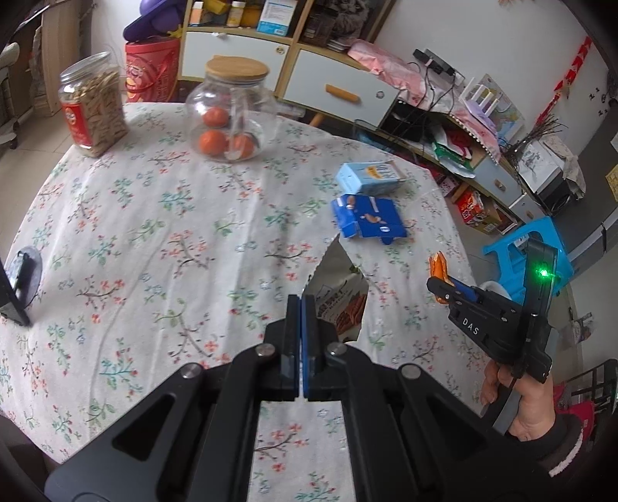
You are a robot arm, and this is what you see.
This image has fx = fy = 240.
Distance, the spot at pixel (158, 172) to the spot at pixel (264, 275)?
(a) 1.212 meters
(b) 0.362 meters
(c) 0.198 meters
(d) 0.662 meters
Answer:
(c)
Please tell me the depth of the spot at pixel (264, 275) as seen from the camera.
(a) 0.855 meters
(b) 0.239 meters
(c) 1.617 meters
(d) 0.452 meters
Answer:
(b)
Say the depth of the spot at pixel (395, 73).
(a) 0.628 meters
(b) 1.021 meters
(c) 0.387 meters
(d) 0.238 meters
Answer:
(a)
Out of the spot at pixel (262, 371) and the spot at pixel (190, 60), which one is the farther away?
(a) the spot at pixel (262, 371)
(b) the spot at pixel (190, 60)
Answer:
(b)
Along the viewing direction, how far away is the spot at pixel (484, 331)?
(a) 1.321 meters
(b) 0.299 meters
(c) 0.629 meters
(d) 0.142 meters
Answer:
(d)
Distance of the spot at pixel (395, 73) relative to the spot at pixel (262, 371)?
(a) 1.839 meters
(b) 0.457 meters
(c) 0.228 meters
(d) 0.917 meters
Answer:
(d)
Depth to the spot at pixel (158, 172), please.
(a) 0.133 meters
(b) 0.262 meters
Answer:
(b)
